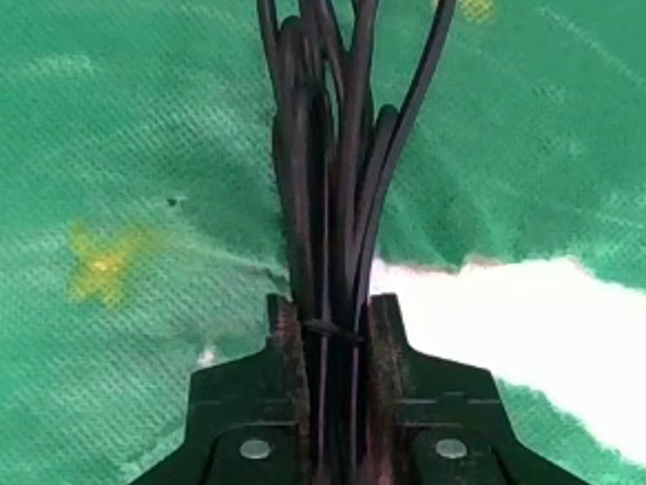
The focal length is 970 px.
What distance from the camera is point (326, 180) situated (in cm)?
16.4

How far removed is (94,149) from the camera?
168 millimetres

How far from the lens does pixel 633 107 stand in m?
0.191

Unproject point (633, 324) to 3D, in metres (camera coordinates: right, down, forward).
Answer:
(0.059, 0.016, 0.187)

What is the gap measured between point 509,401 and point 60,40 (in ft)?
0.340

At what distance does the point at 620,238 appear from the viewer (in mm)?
188

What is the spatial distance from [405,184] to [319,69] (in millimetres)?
27

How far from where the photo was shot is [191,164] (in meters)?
0.171

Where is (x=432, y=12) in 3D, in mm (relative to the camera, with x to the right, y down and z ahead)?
(20, -42, 184)

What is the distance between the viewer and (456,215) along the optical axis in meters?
0.181

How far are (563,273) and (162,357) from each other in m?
0.076

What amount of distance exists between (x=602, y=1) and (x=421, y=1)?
0.120ft

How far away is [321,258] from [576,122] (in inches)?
2.39

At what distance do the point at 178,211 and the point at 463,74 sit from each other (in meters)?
0.059

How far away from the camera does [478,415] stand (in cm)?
12.2

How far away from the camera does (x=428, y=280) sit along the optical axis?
179 mm

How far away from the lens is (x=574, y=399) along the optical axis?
7.20 inches

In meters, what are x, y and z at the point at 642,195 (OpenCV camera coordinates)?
(0.061, -0.009, 0.190)
